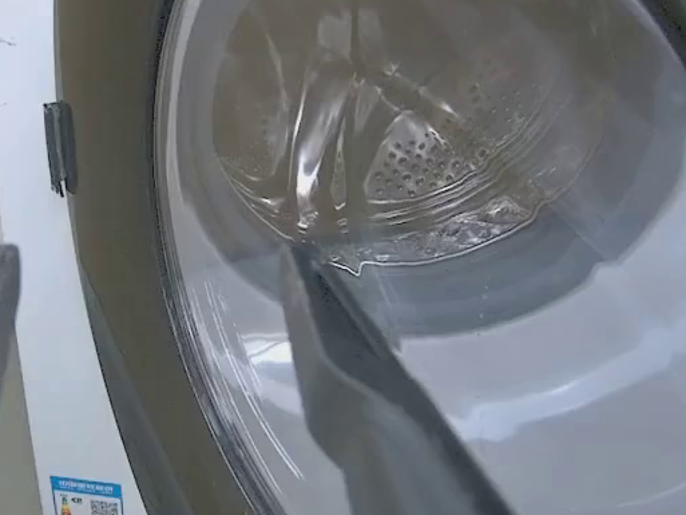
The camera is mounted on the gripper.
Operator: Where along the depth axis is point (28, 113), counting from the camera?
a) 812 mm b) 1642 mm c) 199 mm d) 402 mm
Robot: d
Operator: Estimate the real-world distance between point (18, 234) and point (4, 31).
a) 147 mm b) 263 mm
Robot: a
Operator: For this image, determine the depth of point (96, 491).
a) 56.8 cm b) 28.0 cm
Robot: a
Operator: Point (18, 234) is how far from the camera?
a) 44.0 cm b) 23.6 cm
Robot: a
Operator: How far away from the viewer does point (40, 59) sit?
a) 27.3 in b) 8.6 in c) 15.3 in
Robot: c
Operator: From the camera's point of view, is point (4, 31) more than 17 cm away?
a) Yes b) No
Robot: a
